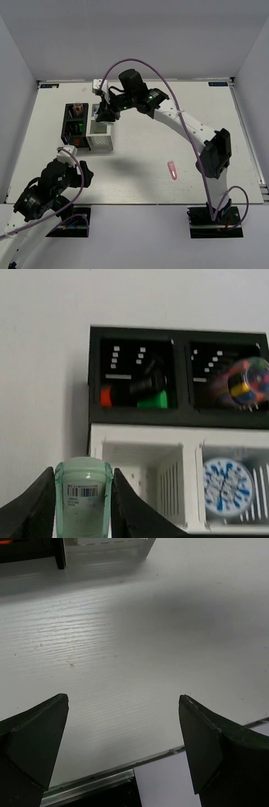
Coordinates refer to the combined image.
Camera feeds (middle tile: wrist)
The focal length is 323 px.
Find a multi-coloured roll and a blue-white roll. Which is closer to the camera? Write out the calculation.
Multi-coloured roll: at (245, 380), depth ≈ 29.4 cm
Blue-white roll: at (231, 485), depth ≈ 32.5 cm
Comparison: 29.4 < 32.5
Closer: multi-coloured roll
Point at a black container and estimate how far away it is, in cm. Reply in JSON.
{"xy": [181, 374], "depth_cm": 31.9}
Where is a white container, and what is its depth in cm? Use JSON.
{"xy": [188, 434], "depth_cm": 30.2}
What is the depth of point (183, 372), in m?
0.320
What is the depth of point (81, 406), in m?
0.444
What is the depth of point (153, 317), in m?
0.493
